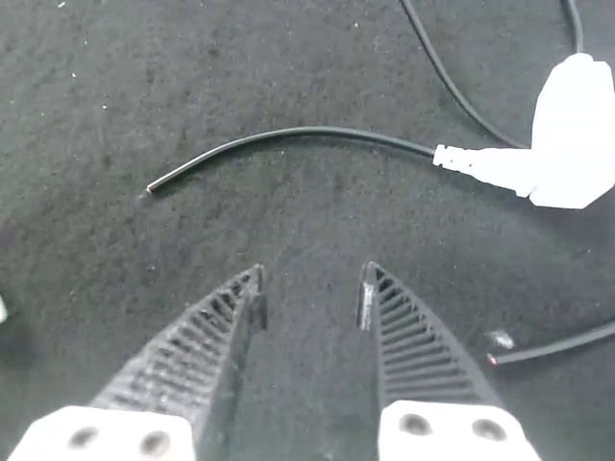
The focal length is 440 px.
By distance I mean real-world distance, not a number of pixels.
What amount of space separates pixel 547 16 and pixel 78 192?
0.22 meters

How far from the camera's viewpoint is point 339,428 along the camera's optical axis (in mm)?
165

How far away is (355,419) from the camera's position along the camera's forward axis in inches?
6.50

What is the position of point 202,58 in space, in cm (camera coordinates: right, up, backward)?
(-4.6, 7.7, -20.3)

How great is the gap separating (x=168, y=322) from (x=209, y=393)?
0.10 m

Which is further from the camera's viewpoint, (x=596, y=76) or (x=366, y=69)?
(x=366, y=69)

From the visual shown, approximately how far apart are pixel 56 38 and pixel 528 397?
258 mm

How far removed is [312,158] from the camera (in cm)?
18.9

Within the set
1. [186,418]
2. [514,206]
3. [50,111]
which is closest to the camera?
[186,418]

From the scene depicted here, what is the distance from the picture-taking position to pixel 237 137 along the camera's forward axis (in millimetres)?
193

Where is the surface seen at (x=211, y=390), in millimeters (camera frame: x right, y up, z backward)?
(-18, -32, -85)

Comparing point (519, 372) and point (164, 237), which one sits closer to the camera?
point (519, 372)

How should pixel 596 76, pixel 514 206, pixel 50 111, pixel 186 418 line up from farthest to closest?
1. pixel 50 111
2. pixel 514 206
3. pixel 596 76
4. pixel 186 418

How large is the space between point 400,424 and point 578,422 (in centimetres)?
12.4

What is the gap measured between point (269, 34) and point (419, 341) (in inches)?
6.33

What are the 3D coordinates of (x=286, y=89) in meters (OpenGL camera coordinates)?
(-0.007, 0.060, -0.197)

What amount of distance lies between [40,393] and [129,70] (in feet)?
0.47

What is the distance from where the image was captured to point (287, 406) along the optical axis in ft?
0.55

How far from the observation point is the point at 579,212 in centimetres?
17.6

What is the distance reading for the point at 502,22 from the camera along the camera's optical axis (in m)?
0.20

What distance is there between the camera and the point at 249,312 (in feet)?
0.38

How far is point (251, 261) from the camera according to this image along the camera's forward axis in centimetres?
18.1
